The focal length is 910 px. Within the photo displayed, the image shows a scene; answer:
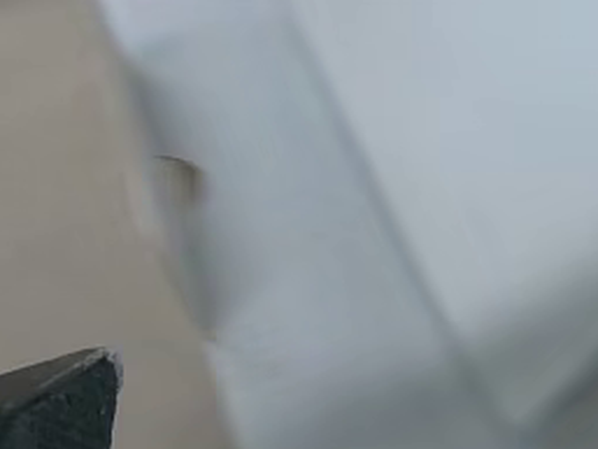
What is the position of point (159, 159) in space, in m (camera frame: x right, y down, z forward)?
(-0.026, -0.012, 0.174)

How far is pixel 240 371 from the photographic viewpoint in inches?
5.66

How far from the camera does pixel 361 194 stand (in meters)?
0.16

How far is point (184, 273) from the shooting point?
15.7 cm

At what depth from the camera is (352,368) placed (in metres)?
0.14

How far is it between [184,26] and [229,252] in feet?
0.20

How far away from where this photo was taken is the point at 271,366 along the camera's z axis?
144mm

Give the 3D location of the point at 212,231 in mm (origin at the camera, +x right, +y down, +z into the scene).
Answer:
(-15, 2, 162)

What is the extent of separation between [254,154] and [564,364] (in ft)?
0.24

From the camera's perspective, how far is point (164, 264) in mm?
160

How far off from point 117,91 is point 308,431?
8.5cm

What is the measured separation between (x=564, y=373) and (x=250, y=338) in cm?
5.1

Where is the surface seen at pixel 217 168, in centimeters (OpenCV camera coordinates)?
(-1.5, -1.0, 17.1)

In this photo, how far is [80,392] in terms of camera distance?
8.8 centimetres

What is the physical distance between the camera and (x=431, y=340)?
14.2 cm

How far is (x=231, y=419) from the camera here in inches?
5.46

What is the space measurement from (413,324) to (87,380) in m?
0.07
